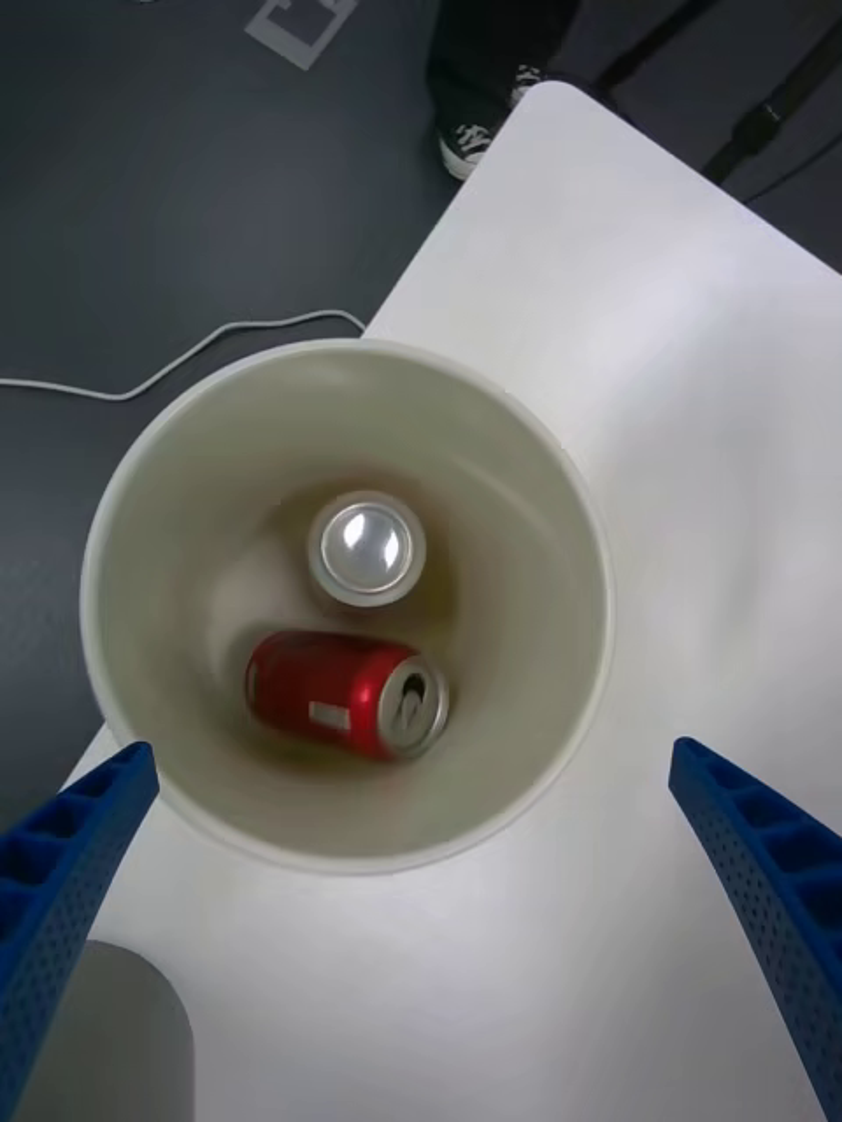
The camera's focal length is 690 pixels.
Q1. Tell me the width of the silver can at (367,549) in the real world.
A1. About 6 centimeters

